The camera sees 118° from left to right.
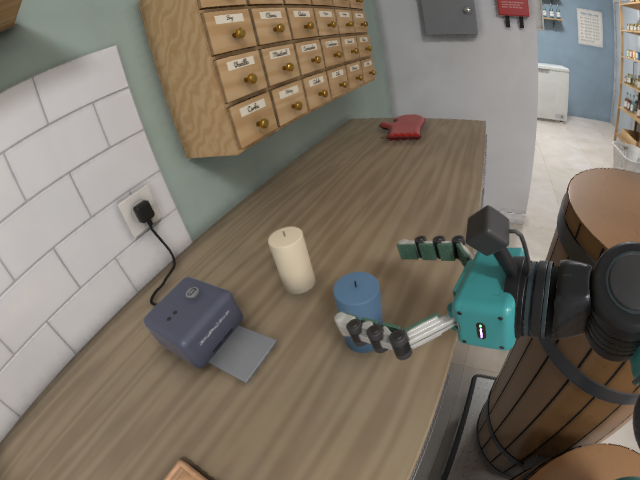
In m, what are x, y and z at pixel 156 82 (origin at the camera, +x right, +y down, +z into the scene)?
(-0.361, -0.347, 0.561)

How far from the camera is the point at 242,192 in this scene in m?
0.87

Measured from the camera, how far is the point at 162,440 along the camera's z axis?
0.32 metres

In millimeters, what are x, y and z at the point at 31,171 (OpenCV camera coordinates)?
(-499, -118, 366)

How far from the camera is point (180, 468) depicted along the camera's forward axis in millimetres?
279

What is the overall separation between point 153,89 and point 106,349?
54.8cm

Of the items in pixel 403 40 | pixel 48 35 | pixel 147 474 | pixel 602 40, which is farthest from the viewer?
pixel 602 40

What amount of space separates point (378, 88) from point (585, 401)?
5.797 ft

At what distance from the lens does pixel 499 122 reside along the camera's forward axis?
1591mm

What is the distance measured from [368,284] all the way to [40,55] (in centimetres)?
67.4

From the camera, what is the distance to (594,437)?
0.35m

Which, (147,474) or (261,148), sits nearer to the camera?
(147,474)

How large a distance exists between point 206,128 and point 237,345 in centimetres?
43.1

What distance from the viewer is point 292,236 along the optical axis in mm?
478

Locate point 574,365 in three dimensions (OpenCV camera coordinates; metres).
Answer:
(0.397, 0.196, 0.344)

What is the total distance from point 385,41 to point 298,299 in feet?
5.87

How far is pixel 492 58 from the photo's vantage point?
1384 millimetres

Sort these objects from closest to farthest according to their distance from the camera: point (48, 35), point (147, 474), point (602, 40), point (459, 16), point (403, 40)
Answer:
point (147, 474) < point (48, 35) < point (459, 16) < point (403, 40) < point (602, 40)

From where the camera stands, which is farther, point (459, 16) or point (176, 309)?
point (459, 16)

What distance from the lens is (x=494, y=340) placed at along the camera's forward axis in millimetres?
210

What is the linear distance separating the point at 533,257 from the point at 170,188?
1924mm

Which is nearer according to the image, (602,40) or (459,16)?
(459,16)

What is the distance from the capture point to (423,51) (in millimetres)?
1562
